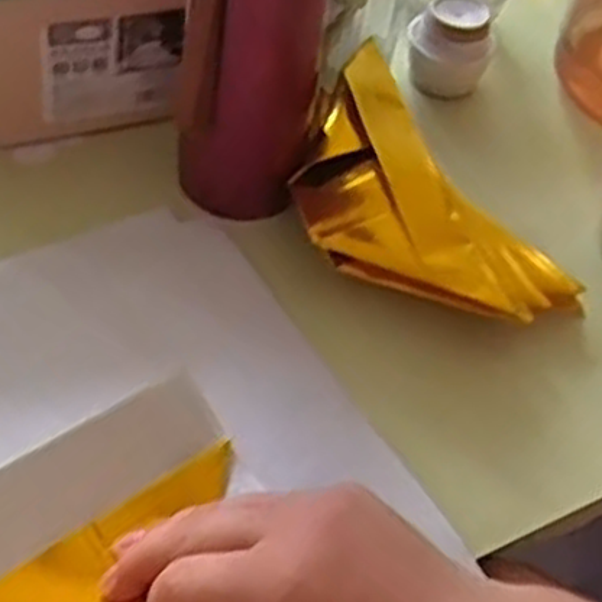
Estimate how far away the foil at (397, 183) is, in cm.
50.4
